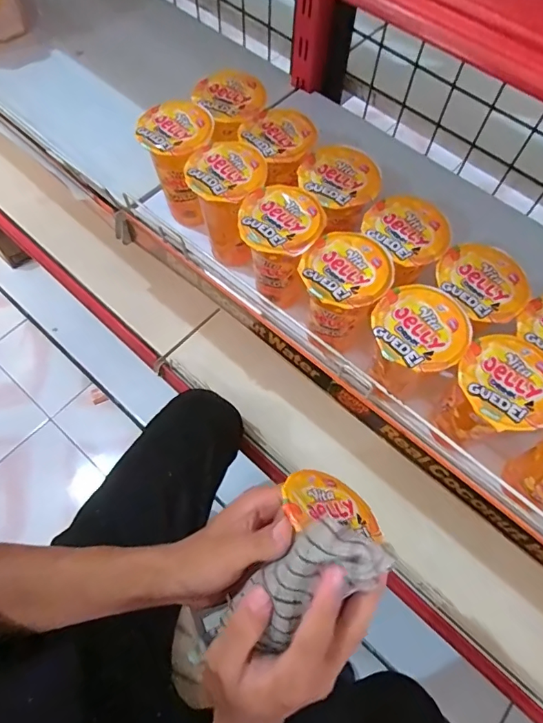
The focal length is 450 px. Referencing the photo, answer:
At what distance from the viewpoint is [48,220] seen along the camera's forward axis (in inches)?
37.34

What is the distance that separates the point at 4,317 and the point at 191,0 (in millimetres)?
988

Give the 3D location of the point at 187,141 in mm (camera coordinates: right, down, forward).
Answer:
(-77, -202, 414)

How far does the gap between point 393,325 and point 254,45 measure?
1.899 feet

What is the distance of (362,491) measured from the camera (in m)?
0.779

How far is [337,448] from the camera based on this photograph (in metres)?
0.813

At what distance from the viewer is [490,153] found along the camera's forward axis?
1.774 feet

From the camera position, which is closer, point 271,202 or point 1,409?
point 271,202

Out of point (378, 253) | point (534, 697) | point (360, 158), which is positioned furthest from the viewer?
point (534, 697)

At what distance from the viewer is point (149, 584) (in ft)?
1.094

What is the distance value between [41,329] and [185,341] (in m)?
0.588

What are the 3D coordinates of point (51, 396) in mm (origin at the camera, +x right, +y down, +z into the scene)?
(-592, 95, 1216)

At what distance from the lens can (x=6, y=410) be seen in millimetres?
1213

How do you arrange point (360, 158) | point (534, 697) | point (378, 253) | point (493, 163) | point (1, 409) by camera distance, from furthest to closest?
point (1, 409) → point (534, 697) → point (493, 163) → point (360, 158) → point (378, 253)

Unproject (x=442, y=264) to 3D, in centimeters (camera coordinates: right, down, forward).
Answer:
(13.6, -7.7, 35.9)

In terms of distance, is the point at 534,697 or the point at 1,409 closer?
the point at 534,697

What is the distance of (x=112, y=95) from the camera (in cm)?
63.1

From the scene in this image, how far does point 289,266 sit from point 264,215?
0.157 ft

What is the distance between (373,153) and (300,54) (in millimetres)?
158

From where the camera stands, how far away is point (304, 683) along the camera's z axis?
274 millimetres

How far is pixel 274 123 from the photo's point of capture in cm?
42.6

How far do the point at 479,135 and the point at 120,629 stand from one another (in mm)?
728
